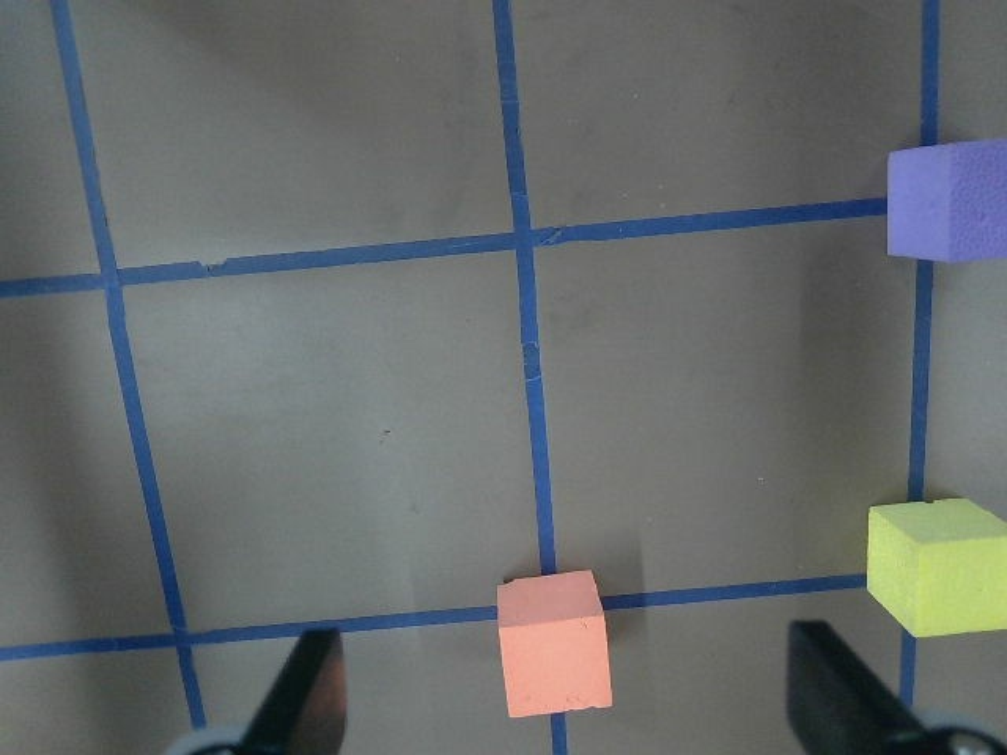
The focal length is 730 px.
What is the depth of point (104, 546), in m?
0.469
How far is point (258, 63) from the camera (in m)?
0.406
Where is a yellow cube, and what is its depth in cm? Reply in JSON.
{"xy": [941, 567], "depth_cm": 41.2}
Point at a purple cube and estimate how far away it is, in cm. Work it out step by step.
Position in the image: (947, 197)
Edges: (947, 143), (947, 261)
Span in the image = 261 - 143 = 118 px
True span ≈ 5.9 cm
Depth = focal length × true span / span in the image = 730 × 5.9 / 118 = 36.5 cm
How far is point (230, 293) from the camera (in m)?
0.434
